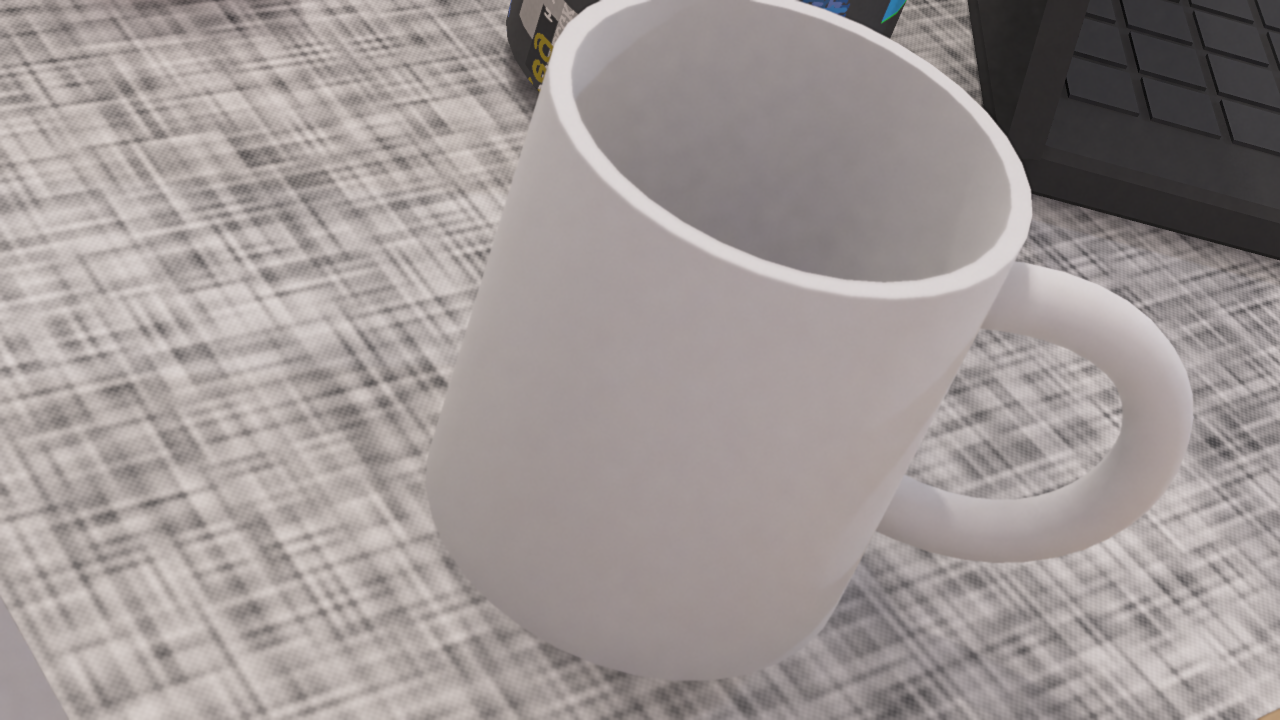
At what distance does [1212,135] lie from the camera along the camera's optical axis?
456 mm

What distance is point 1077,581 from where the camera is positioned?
35.5 centimetres

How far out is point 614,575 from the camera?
29.9cm

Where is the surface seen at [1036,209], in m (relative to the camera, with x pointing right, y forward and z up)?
(0.082, 0.437, 0.031)

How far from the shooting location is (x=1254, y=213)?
0.44m

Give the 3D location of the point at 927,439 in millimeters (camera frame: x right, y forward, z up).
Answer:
(50, 371, -14)

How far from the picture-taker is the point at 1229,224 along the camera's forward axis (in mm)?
442

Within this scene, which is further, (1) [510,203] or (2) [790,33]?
(2) [790,33]

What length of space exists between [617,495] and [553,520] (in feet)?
0.04

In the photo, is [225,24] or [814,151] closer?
[814,151]

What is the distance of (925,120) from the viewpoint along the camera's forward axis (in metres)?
0.31

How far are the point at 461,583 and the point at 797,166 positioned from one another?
0.271 feet

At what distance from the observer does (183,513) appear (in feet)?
1.01

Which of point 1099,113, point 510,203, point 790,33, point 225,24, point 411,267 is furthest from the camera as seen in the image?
point 1099,113

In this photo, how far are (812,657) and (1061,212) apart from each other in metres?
0.15

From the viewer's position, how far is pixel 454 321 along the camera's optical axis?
359 mm

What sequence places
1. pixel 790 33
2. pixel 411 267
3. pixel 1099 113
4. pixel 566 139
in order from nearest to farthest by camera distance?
pixel 566 139 → pixel 790 33 → pixel 411 267 → pixel 1099 113

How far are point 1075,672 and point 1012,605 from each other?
0.01 m

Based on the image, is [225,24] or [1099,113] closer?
[225,24]

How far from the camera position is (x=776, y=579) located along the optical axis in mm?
302

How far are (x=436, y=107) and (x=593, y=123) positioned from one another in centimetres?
9.5

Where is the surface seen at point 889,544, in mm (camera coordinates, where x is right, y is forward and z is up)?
(41, 348, -30)

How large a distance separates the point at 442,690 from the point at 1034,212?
19.2 cm
